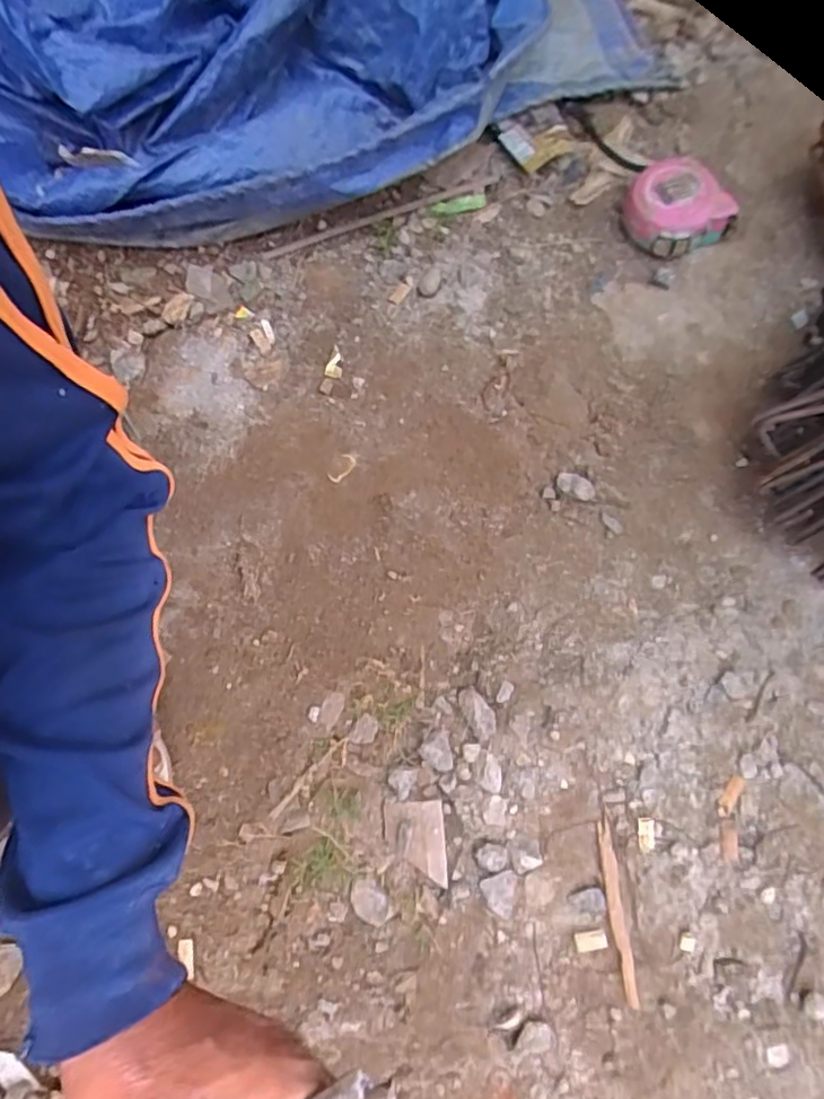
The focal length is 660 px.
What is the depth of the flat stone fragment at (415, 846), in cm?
46.2
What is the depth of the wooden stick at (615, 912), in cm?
44.8
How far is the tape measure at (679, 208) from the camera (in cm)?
59.1
